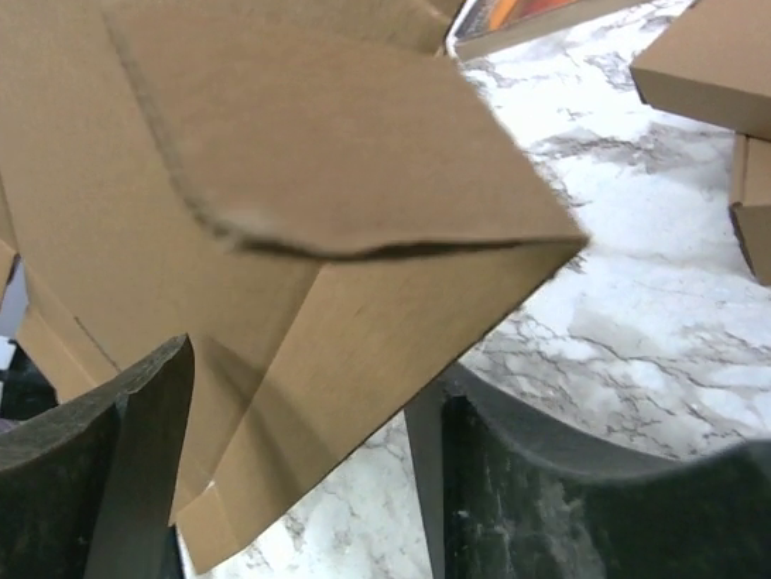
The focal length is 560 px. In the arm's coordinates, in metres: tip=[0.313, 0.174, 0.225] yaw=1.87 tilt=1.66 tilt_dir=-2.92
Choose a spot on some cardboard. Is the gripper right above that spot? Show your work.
Cardboard: at (750, 182)
Where the gripper would land: (585, 562)
Gap right in the picture ≈ 0.143 m
Gap up in the picture ≈ 0.112 m
Picture right, in the arm's axes = (cos(yaw), sin(yaw)) = (cos(1.87), sin(1.87)) = (-0.295, 0.956)
Picture up, in the arm's axes = (-sin(yaw), cos(yaw)) = (-0.956, -0.295)
Move = gap right × picture right + gap up × picture up = 0.143 × (-0.295, 0.956) + 0.112 × (-0.956, -0.295) = (-0.149, 0.104) m
Target = tip + move = (0.313, 0.174) + (-0.149, 0.104) = (0.164, 0.278) m
Length of the move = √((-0.149)² + 0.104²) = 0.182 m
Lined up (within 0.02 m)? 0.182 ≥ 0.02, so no
